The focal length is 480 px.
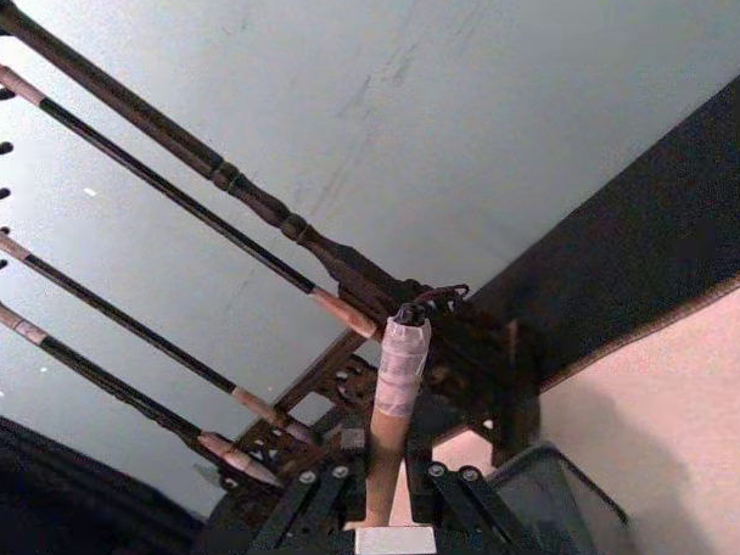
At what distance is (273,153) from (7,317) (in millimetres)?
238

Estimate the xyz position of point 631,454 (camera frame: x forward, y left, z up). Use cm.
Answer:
(19.4, -10.6, -7.2)

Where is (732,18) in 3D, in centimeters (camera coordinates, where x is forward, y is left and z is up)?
(27.7, -20.8, 14.8)

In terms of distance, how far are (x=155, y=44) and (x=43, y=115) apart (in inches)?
6.24

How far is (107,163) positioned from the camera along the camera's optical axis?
0.464 meters

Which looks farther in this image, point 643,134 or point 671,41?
point 643,134

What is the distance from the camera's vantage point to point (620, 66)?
0.306 metres

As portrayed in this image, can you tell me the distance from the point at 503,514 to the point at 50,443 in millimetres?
1085

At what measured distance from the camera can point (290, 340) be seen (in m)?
0.561

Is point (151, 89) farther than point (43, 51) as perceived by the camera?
Yes

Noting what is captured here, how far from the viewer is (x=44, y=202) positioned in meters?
0.521

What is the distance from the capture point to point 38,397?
2.737ft

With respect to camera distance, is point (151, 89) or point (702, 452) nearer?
point (702, 452)

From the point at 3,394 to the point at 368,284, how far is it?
944 millimetres

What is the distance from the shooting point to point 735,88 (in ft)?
0.912

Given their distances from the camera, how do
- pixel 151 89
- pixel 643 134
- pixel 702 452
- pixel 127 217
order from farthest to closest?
pixel 127 217 > pixel 151 89 > pixel 643 134 > pixel 702 452

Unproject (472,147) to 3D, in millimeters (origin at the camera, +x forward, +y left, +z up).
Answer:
(364, -78, 98)

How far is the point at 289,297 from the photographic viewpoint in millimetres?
516

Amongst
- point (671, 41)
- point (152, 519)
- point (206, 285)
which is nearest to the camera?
point (671, 41)

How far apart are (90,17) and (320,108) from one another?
199 millimetres

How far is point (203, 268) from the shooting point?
523mm

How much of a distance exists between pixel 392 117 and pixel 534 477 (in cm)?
27.7

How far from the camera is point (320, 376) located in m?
0.300
